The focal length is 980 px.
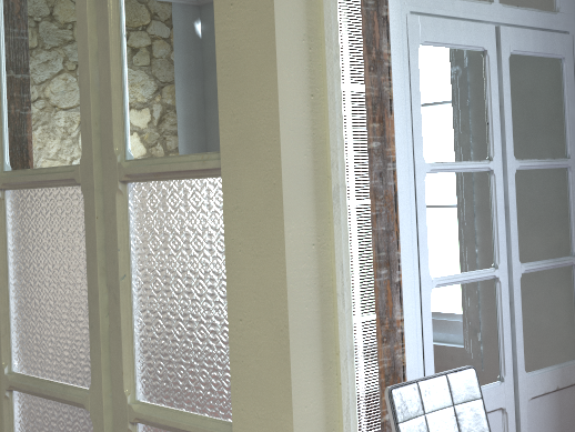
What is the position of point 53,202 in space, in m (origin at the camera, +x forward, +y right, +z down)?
(2.03, -0.47, -0.03)

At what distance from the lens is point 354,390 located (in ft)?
4.59

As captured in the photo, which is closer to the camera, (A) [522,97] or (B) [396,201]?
(B) [396,201]

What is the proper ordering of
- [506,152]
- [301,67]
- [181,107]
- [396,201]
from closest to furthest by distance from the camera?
[301,67], [181,107], [396,201], [506,152]

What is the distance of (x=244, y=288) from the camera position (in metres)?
1.40

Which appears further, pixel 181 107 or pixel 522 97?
pixel 522 97

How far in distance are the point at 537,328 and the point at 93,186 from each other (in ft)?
8.77

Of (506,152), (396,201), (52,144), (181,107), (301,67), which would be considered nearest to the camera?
(301,67)

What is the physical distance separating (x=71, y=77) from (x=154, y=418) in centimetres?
68

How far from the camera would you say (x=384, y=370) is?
3.47 m

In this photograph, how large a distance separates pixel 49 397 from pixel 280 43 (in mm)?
1065

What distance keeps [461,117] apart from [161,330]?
2.30m

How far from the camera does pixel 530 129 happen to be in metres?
4.07

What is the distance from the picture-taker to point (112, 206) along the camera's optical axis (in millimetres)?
1827

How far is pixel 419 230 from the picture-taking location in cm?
360

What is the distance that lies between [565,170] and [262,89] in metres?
3.15

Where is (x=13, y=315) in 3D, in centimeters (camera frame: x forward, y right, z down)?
(219, -58, 21)

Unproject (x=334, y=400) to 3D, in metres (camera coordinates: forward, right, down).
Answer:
(1.38, 0.07, 0.25)

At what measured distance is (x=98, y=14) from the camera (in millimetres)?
1832

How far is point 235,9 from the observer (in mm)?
1380

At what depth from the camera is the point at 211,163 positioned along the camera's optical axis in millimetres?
1585

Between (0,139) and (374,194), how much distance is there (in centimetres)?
155
